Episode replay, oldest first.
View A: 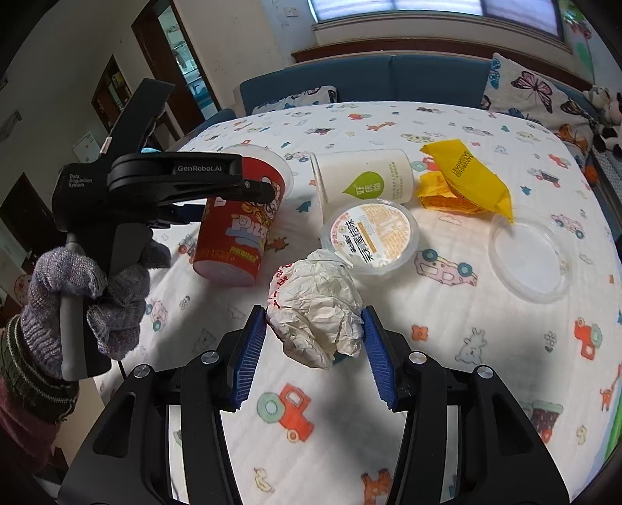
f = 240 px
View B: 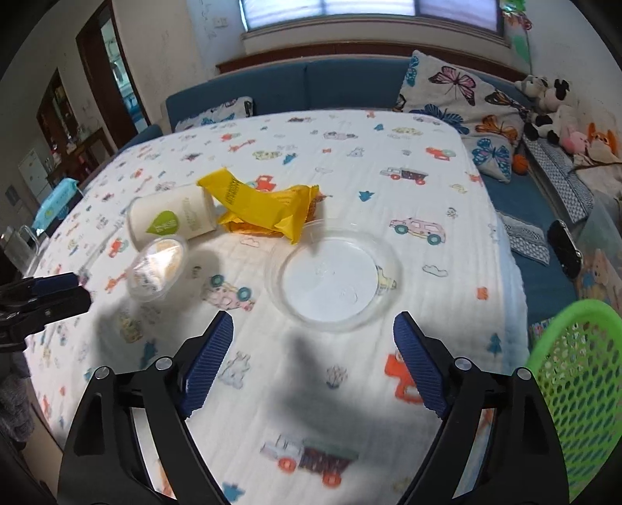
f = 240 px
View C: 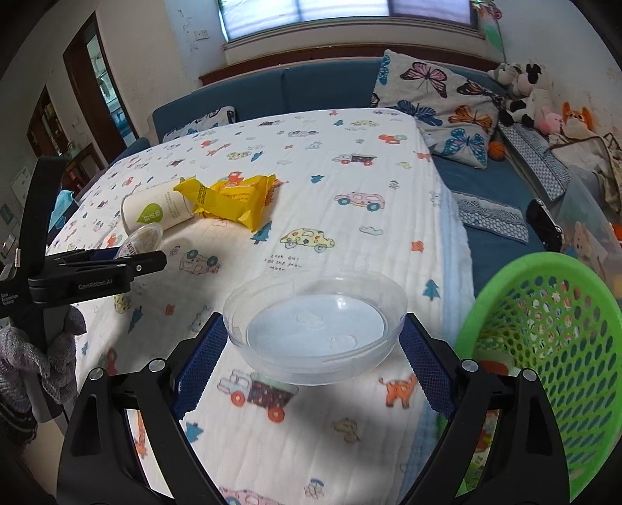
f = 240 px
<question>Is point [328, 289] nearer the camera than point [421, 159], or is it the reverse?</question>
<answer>point [328, 289]</answer>
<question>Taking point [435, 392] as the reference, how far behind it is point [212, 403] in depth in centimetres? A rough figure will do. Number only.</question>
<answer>7</answer>
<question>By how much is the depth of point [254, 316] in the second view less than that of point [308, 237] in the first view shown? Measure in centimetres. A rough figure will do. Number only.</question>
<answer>5</answer>
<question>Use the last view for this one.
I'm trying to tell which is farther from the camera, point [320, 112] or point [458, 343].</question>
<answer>point [320, 112]</answer>
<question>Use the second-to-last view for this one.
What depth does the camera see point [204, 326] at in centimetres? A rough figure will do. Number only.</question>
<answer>17</answer>
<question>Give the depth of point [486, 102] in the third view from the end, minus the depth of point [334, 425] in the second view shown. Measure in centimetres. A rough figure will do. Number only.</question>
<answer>56</answer>
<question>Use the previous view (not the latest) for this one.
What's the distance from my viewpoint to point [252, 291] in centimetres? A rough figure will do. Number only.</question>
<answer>19</answer>
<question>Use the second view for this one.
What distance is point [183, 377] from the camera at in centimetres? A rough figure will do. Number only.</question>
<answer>6</answer>
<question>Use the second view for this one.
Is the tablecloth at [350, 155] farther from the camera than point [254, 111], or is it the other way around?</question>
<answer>point [254, 111]</answer>
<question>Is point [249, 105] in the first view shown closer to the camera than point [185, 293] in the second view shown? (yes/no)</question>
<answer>no</answer>
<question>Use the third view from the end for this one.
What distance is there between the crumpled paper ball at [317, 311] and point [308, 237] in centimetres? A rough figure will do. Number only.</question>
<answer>12</answer>
